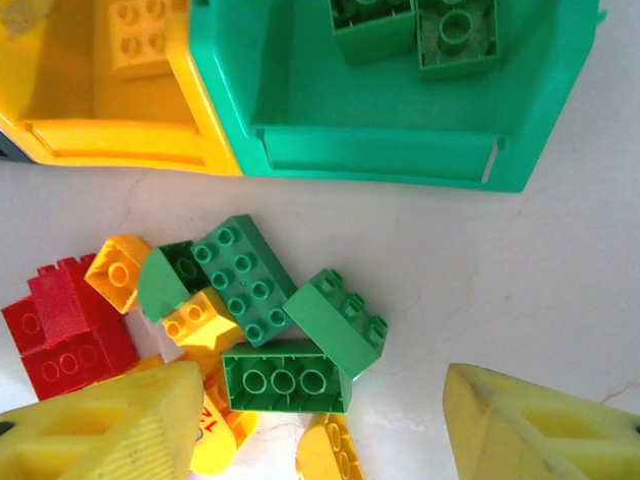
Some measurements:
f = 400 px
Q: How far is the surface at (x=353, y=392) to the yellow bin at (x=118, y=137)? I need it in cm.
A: approximately 17.6 centimetres
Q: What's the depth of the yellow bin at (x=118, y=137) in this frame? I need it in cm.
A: approximately 18.7 centimetres
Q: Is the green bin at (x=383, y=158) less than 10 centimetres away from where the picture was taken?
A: no
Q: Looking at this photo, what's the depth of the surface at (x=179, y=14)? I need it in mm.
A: approximately 133 millimetres
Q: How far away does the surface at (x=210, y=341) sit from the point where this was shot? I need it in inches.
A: approximately 8.3 inches
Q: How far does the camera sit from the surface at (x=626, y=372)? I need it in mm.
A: approximately 183 millimetres
